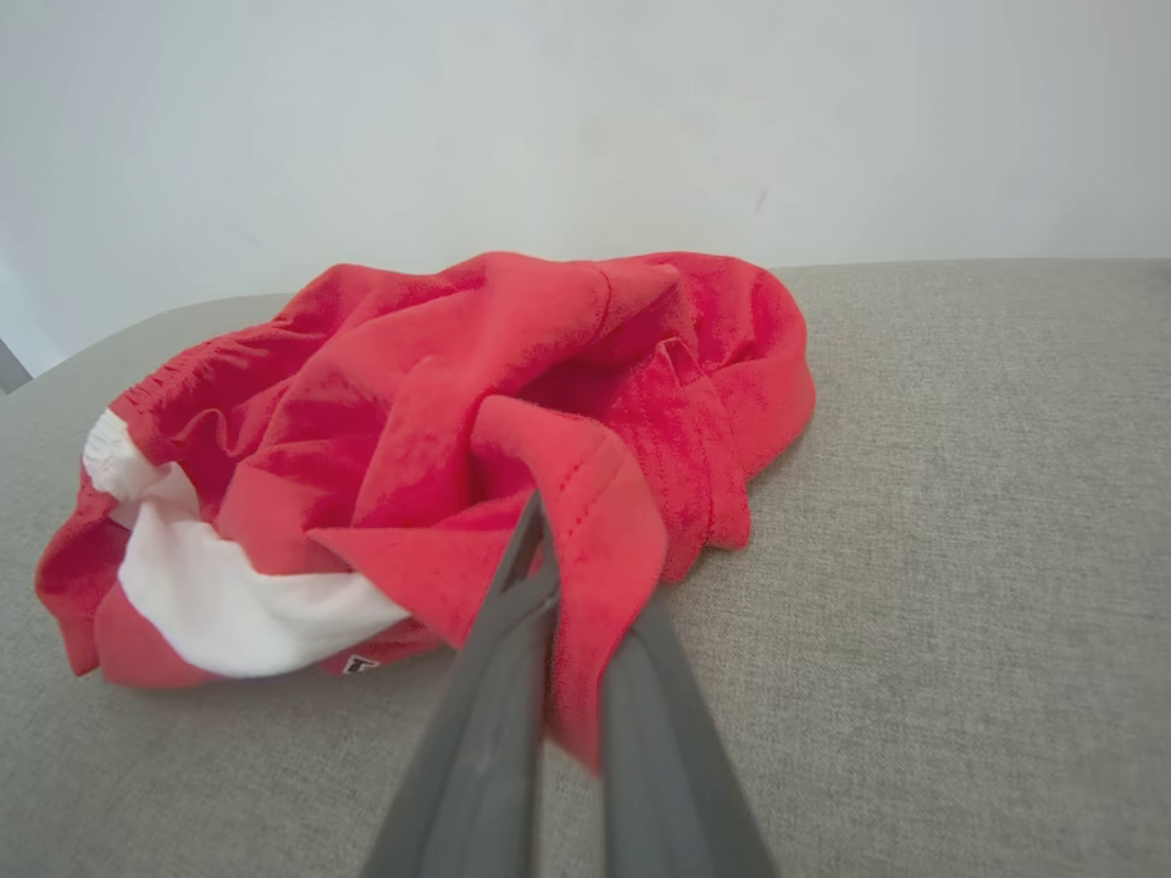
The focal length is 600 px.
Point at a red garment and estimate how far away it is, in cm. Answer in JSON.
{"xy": [494, 367], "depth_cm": 14.1}
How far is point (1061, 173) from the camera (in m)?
0.41
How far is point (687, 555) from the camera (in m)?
0.17
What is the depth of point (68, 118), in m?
0.66
